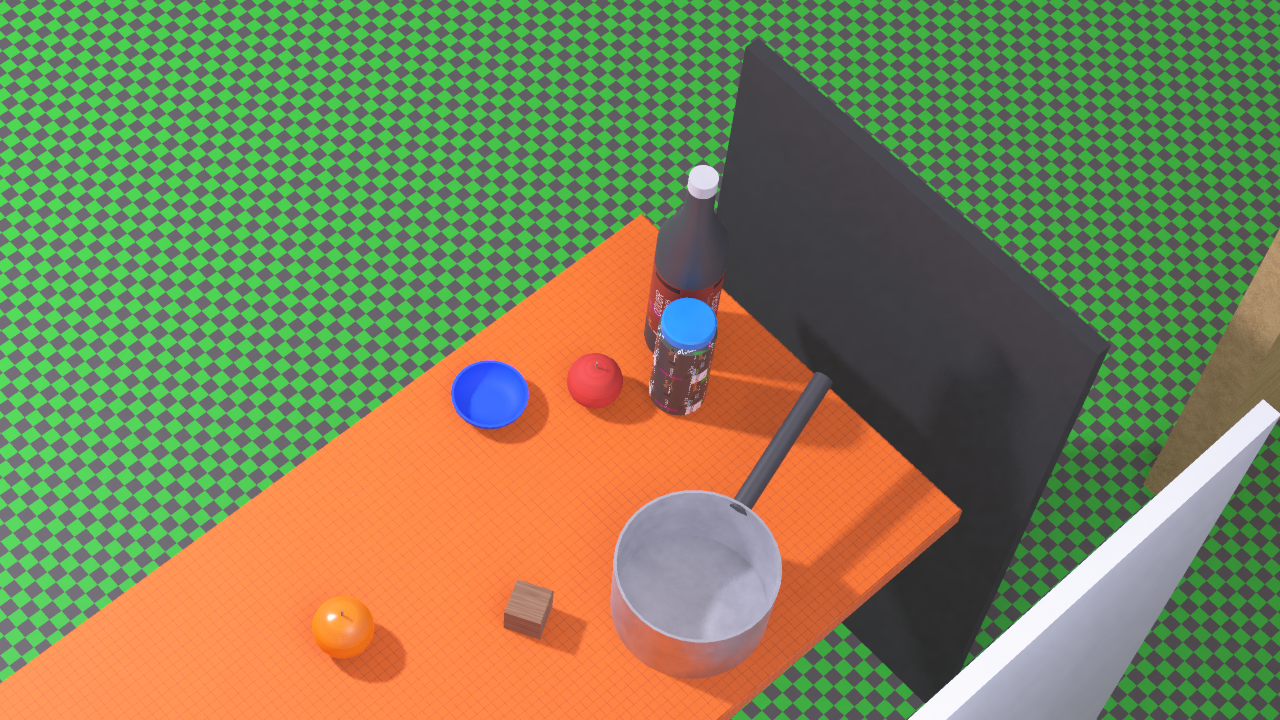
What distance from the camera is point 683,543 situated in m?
2.52

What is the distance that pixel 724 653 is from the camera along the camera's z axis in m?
2.41

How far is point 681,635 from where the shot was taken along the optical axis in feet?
8.10

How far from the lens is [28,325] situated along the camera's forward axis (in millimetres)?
3510

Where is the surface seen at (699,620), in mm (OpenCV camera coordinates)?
(61, 269, 2480)

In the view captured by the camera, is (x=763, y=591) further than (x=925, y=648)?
No

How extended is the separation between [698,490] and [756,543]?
8.5cm

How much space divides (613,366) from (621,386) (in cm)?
2.5

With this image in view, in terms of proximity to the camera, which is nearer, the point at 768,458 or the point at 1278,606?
the point at 768,458

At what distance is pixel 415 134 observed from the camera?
373.7cm

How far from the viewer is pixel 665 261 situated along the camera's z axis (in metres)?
2.49

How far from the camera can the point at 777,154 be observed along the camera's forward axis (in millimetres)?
2742

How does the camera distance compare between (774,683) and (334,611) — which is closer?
(334,611)

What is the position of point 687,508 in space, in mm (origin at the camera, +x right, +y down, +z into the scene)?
(49, 153, 2480)

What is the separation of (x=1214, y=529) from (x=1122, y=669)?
1.03 m

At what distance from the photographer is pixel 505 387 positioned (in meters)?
2.60

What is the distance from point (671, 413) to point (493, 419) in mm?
193
